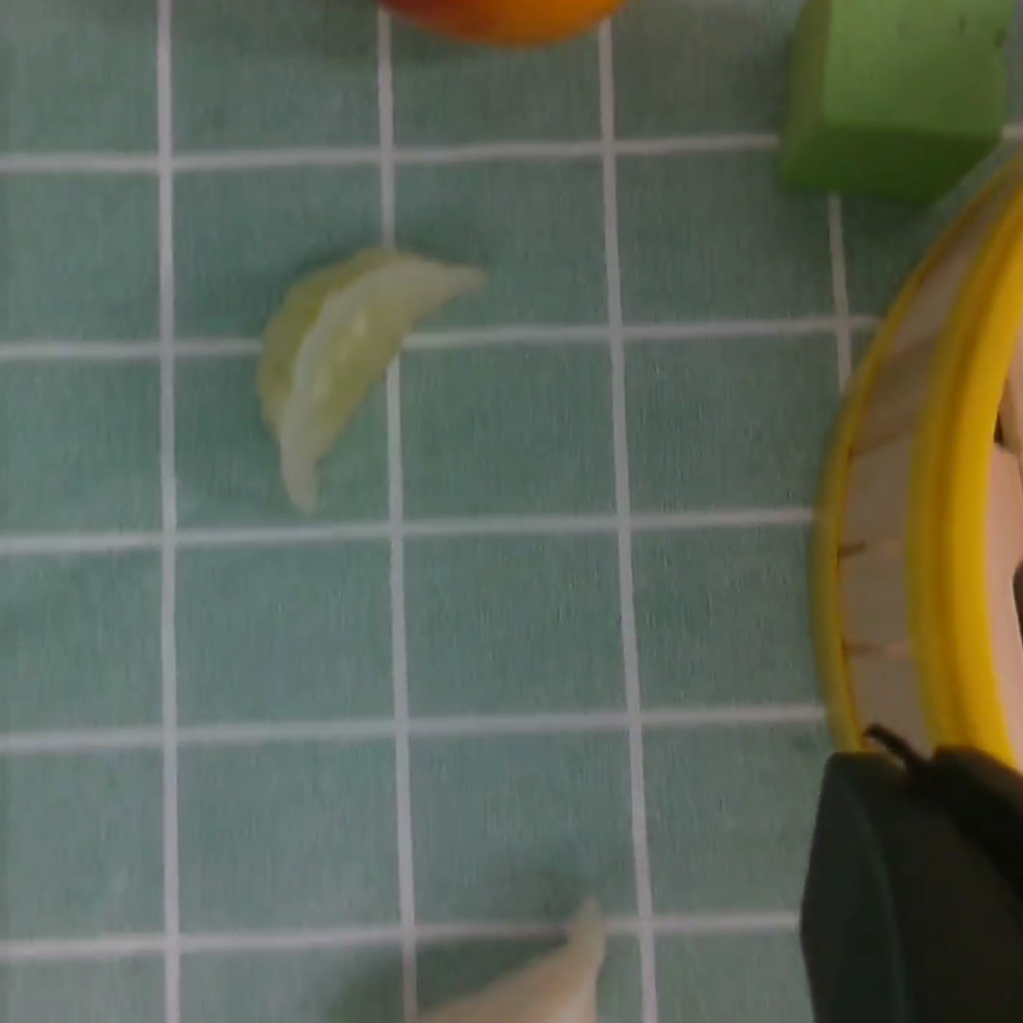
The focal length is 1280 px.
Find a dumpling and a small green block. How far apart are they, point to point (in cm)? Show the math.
Dumpling: at (343, 354), depth ≈ 26.9 cm
Small green block: at (890, 84), depth ≈ 24.4 cm
Offset across the image ≈ 11.5 cm
Depth offset = 26.9 − 24.4 = 2.5 cm
Straight-line distance = √(offset across the image² + depth offset²) = √(11.5² + 2.5²) = 11.8 cm
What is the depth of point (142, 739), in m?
0.26
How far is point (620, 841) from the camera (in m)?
0.26
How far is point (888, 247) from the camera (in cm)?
27.4
